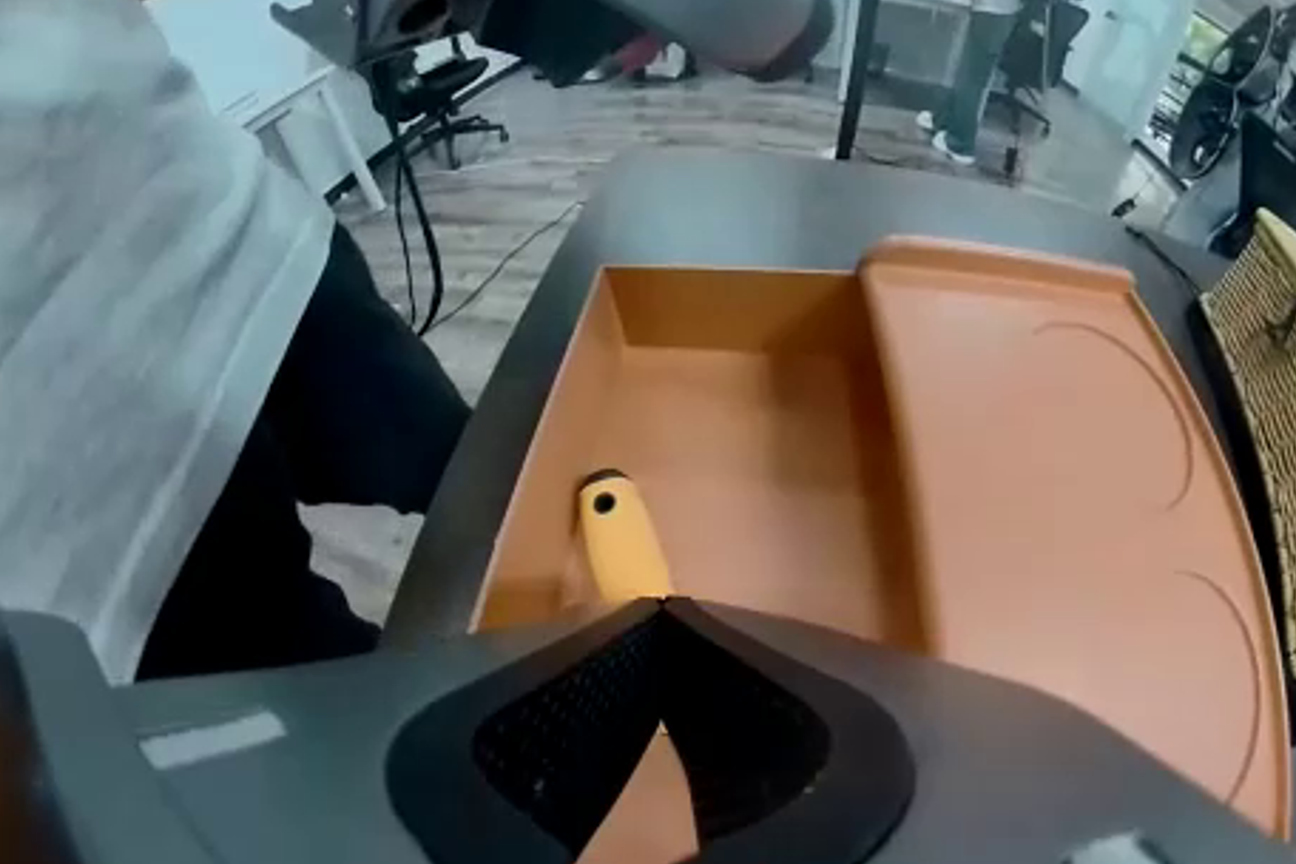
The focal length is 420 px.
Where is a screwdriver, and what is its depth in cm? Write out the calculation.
Pixel: (609, 524)
Edges: (579, 551), (655, 526)
Size in pixels = √((655 - 579)² + (551 - 526)²) = 80 px
Physical size ≈ 3.1 cm
Distance = focal length · physical size / size in pixels = 420 · 3.1 / 80 = 16.3 cm
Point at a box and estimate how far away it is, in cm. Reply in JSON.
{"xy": [737, 402], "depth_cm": 20.7}
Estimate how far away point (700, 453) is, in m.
0.194
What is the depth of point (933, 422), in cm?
12.5
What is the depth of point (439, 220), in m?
1.698
